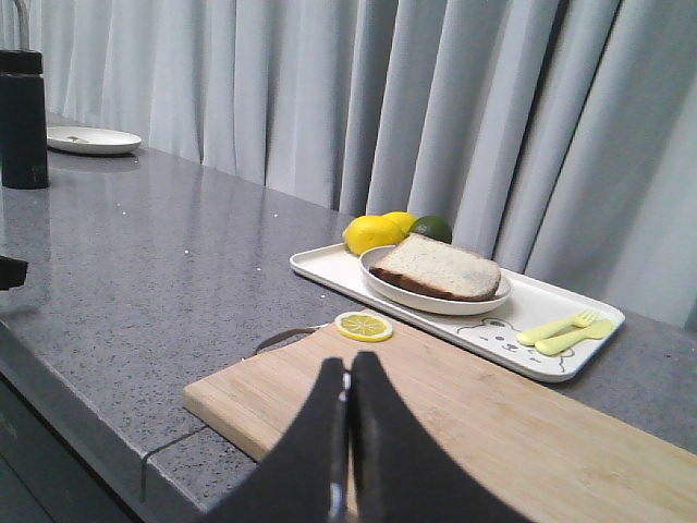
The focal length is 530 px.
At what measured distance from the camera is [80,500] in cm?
42.5

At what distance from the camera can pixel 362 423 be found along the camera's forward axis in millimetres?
86

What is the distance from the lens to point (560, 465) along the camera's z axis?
14.68 inches

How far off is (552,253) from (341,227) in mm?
346

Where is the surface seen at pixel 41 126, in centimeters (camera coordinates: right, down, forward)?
(-50.1, -20.1, 89.4)

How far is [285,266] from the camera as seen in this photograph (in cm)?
71.8

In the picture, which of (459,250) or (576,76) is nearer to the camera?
(459,250)

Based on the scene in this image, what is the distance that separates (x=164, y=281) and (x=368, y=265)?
24.9cm

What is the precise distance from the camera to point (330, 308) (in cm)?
60.9

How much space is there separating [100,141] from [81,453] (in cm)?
107.3

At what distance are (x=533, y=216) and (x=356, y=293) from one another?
0.34 m

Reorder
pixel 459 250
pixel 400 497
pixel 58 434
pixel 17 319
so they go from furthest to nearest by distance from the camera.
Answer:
pixel 459 250, pixel 17 319, pixel 58 434, pixel 400 497

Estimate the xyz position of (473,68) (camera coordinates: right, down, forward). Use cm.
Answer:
(20.5, -28.9, 86.1)

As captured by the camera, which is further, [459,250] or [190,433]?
[459,250]

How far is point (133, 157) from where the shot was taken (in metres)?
1.28

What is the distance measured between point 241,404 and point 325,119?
0.75 meters

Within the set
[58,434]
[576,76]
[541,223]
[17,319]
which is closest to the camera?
[58,434]

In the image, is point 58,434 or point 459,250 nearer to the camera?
point 58,434

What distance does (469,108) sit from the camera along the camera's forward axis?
0.88 m

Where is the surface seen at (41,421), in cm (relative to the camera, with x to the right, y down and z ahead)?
(-25.4, 14.4, 45.3)

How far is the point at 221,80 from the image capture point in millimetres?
1191

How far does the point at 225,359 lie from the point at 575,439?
0.29 metres

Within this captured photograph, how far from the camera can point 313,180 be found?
1.09 meters
